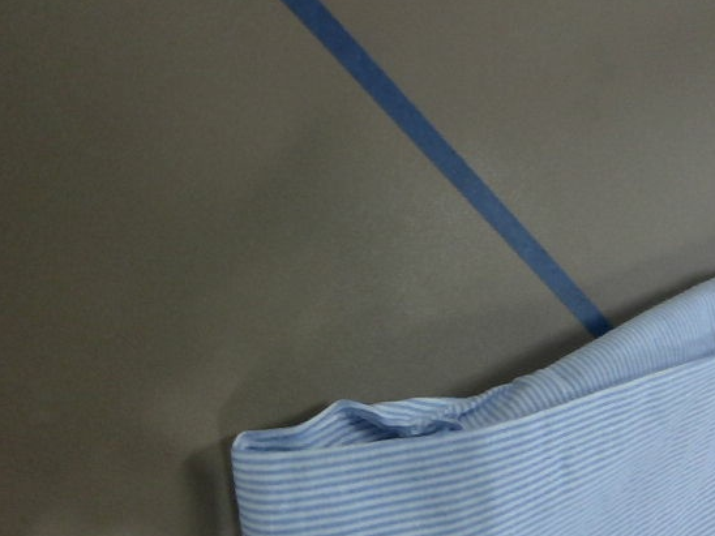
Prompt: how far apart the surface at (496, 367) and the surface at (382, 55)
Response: About 11.4 centimeters

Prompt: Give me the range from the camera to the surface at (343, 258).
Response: About 18.8 centimeters

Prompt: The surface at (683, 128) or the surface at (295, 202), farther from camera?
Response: The surface at (683, 128)

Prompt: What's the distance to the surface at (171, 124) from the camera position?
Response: About 16.6 centimeters

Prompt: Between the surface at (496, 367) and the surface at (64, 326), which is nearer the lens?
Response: The surface at (64, 326)

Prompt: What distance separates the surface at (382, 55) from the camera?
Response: About 20.0 centimeters

